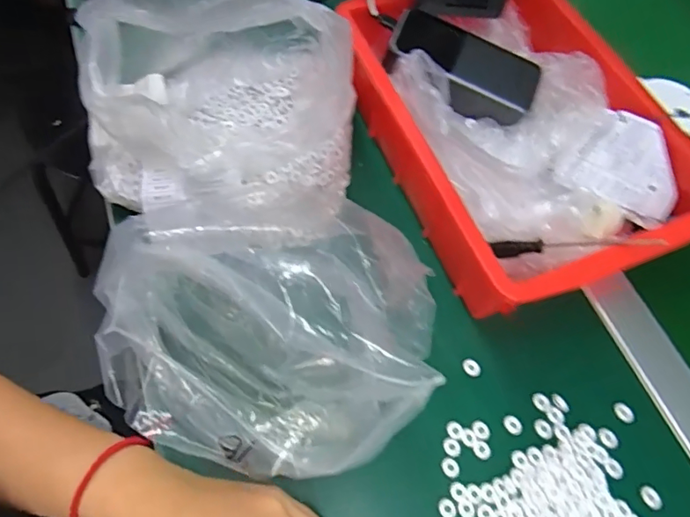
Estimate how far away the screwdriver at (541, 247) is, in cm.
36.4
